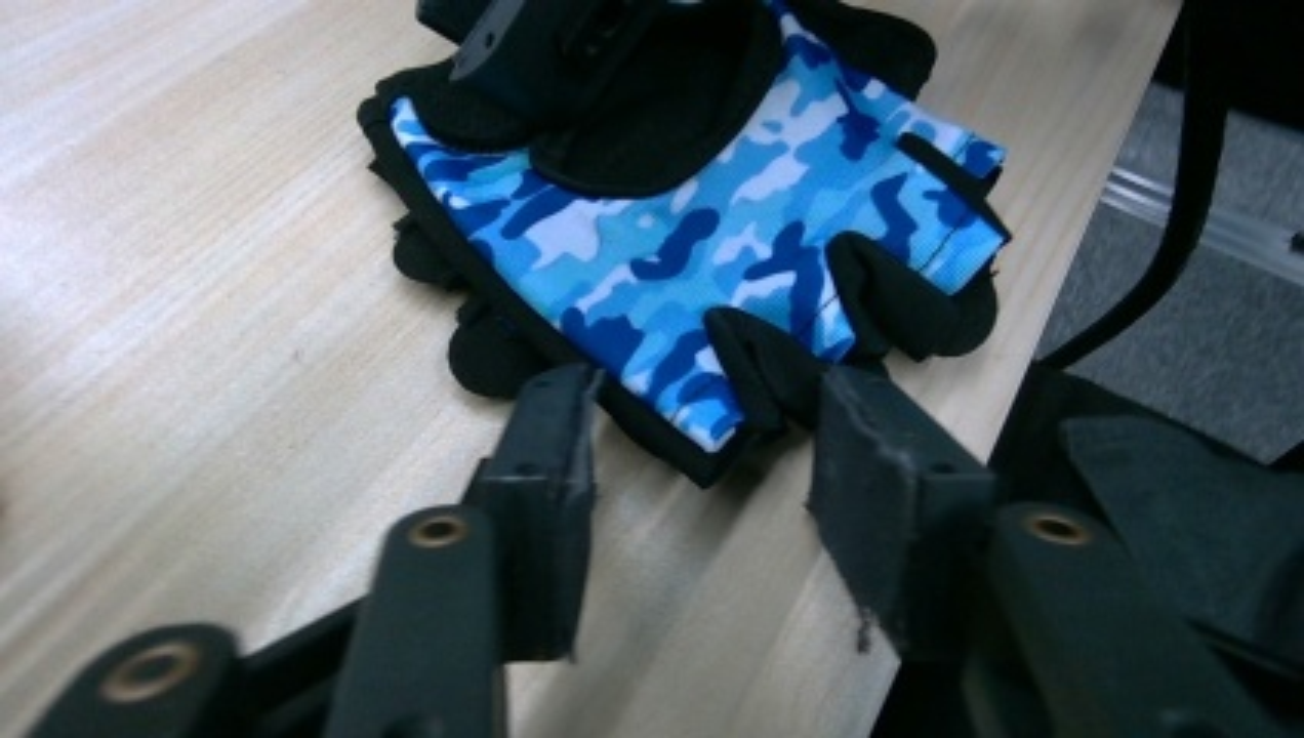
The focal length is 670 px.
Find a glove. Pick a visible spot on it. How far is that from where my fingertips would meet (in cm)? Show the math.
Where the fingertips would meet: at (712, 407), depth ≈ 11.2 cm
Glove: at (736, 235), depth ≈ 12.1 cm
Forward = object depth - fingertip depth = 12.1 - 11.2 = 0.9 cm
Right of the fingertips ≈ 0.5 cm
Down from the fingertips ≈ -3.1 cm
Straight-line distance = √(forward² + right² + down²) = √(0.9² + 0.5² + (-3.1)²) = 3.3 cm
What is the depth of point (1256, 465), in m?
0.225
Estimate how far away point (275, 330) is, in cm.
12.2
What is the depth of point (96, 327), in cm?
12.1
